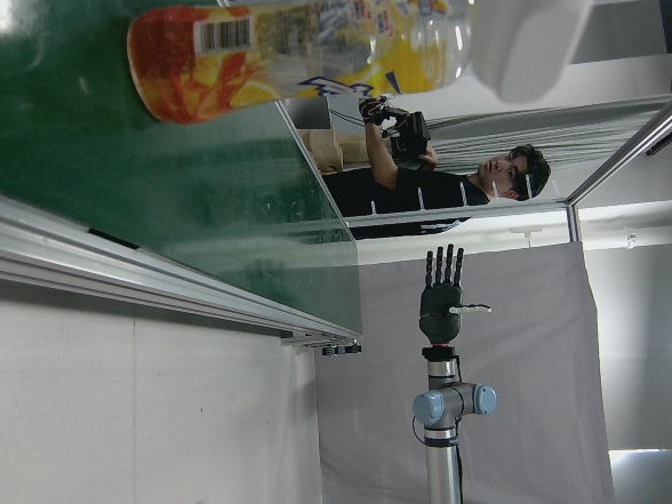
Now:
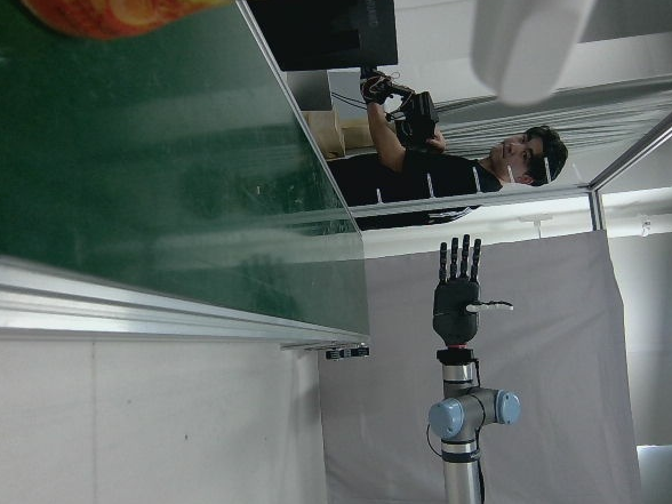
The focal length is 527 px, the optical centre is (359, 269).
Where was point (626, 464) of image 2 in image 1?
[598, 458]
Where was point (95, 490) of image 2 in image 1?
[135, 441]
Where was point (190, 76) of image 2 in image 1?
[226, 129]
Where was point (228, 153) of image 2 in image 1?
[249, 180]
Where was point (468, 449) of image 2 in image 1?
[447, 435]
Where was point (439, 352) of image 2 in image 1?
[424, 349]
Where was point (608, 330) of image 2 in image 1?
[582, 334]
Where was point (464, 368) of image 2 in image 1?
[447, 364]
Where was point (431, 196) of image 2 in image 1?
[421, 208]
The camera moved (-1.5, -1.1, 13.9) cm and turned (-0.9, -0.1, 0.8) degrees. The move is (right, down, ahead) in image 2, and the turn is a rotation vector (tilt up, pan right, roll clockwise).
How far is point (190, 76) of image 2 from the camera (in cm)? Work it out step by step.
Same point in image 1: (226, 129)
Lens distortion: small
Corrected for the turn = (226, 129) rotated by (0.9, 0.1, -0.8) degrees = (224, 122)
Shift in y = 122 - 76 = 46 px
Pixels from centre = 122 - 269 = -147 px
Depth = (focal length * move down - pixels from centre * move ahead) / shift = (527 * (-1.1) - (-147) * 13.9) / 46 = (-579.7 - (-2043.3)) / 46 = 1463.6 / 46 = 31.8 cm
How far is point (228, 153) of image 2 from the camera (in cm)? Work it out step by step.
Same point in image 1: (249, 180)
Lens distortion: small
Corrected for the turn = (249, 180) rotated by (0.9, 0.1, -0.8) degrees = (248, 173)
Shift in x = 248 - 228 = 20 px
Pixels from centre = 248 - 359 = -111 px
Depth = (focal length * move right - pixels from centre * move ahead) / shift = (527 * (-1.5) - (-111) * 13.9) / 20 = (-790.5 - (-1542.9)) / 20 = 752.4 / 20 = 37.6 cm
